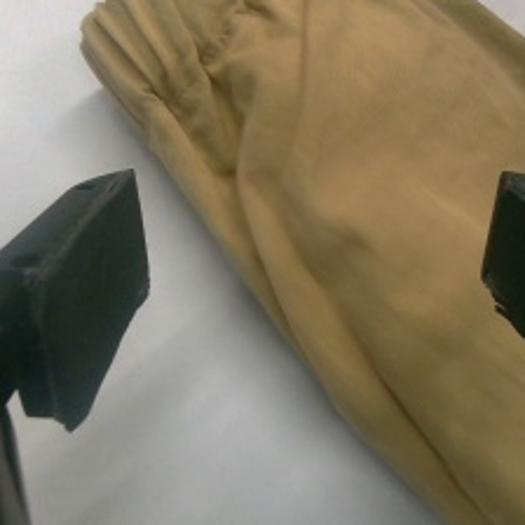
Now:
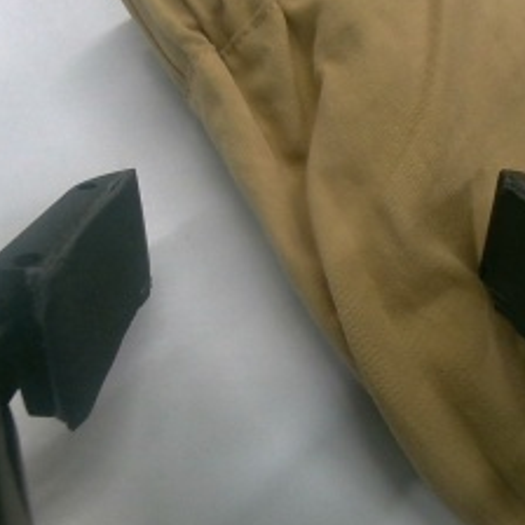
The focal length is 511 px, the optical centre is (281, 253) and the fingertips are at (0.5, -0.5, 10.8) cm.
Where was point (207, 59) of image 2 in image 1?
[158, 111]
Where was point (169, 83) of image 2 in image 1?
[133, 132]
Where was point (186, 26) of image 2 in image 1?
[142, 90]
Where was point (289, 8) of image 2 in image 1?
[211, 71]
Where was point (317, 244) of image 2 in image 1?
[249, 227]
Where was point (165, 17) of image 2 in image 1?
[127, 85]
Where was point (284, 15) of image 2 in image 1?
[208, 76]
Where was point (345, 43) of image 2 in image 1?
[249, 87]
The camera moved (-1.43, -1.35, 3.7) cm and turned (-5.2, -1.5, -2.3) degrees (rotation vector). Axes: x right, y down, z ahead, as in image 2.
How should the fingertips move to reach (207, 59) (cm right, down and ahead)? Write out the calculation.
Same point in image 1: (158, 111)
Lens distortion: small
Corrected for the turn = (158, 111) rotated by (5.2, 1.5, 2.3) degrees = (175, 56)
Shift in x = 175 − 207 = -32 px
Pixels from centre = 175 − 281 = -106 px
Depth = (focal length × move right − pixels from centre × move ahead) ÷ shift = (511 × (-1.43) − (-106) × 3.7) ÷ (-32) = (-730.73 − (-392.2)) ÷ (-32) = -338.53 ÷ (-32) = 10.6 cm
Right of the camera = (x − centre x) × depth ÷ focal length = (207 − 281) × 10.6 ÷ 511 = -1.5 cm
Down from the camera = (y − centre y) × depth ÷ focal length = (59 − 253) × 10.6 ÷ 511 = -4.0 cm
From the fingertips = (right, down, depth) − fingertips = (-1.5, -4.0, 10.6) − (0.5, -0.5, 10.8) = (-2.0, -3.5, -0.2) cm
Between the fingers? no
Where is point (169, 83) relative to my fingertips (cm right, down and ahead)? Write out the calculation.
Same point in image 1: (133, 132)
Lens distortion: small, but the point shifts too little to triangulate reliably
Depth ≈ 13.5 cm
Right of the camera = (x − centre x) × depth ÷ focal length = (169 − 281) × 13.5 ÷ 511 = -3.0 cm
Down from the camera = (y − centre y) × depth ÷ focal length = (83 − 253) × 13.5 ÷ 511 = -4.5 cm
From the fingertips = (right, down, depth) − fingertips = (-3.0, -4.5, 13.5) − (0.5, -0.5, 10.8) = (-3.5, -4.0, 2.7) cm
Between the fingers? no
